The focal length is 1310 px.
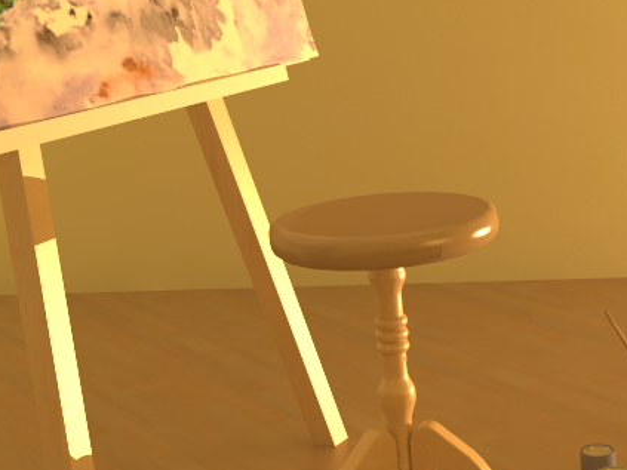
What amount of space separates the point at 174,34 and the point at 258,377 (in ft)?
3.44

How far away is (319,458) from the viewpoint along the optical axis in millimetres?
2510

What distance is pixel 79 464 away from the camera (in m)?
1.96

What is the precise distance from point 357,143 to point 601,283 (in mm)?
775

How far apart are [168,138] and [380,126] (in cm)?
63

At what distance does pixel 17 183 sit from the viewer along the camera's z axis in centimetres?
196

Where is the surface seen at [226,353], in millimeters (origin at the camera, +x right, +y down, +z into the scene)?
(-217, 295, 3252)

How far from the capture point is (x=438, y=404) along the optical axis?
9.01ft

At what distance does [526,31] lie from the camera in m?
3.52

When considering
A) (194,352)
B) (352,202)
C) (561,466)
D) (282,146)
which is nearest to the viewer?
(352,202)

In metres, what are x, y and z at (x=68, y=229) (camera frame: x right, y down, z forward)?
(-0.74, -0.02, 3.99)

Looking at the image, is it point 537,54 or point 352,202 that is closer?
point 352,202

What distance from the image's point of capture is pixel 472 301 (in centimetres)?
350

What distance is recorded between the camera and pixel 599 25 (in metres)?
3.47

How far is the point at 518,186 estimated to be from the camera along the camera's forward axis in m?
3.61

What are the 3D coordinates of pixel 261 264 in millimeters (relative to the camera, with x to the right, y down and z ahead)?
(-97, 56, 2470)

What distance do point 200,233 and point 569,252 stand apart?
1072 mm

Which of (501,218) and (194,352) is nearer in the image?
(194,352)

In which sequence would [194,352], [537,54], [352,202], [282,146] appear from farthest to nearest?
[282,146], [537,54], [194,352], [352,202]

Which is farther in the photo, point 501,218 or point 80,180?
point 80,180

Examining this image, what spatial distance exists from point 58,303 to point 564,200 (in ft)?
6.37

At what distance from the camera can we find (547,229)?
3.62 meters

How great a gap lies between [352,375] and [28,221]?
120 centimetres
